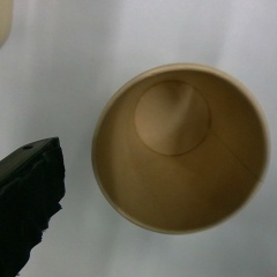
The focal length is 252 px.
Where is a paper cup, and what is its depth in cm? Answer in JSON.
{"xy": [180, 148], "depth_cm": 18.3}
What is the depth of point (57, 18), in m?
0.158
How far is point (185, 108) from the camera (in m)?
0.175
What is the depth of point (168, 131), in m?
0.180
